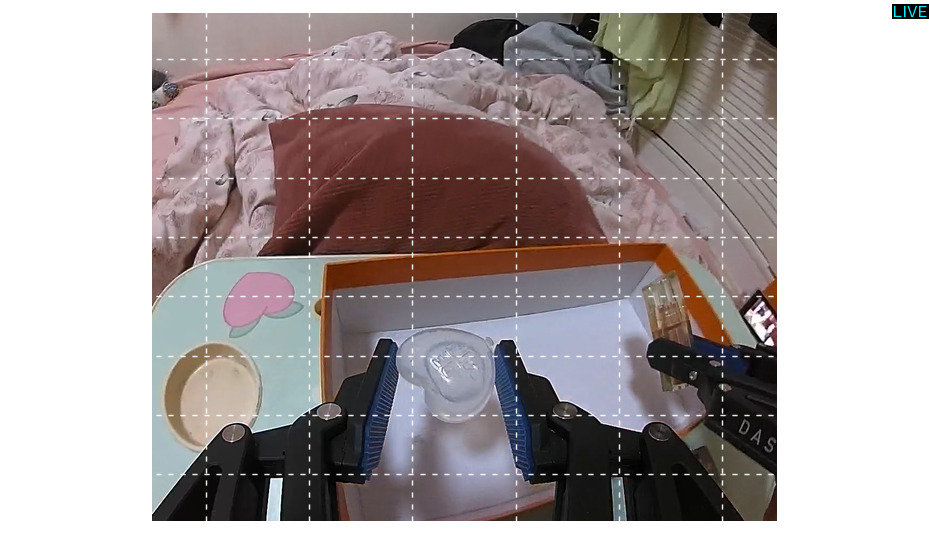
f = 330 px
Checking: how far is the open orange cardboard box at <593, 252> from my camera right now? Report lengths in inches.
8.0 in or so.
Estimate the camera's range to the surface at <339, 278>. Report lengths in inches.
The depth is 6.1 in.
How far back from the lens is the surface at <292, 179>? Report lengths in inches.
Depth: 11.1 in.
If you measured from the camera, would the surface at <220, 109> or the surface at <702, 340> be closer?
The surface at <702, 340>, by the look of it.
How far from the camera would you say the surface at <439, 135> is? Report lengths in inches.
The surface at <439, 135> sits about 10.1 in away.
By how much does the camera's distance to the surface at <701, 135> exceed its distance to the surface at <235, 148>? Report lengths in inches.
About 8.5 in.
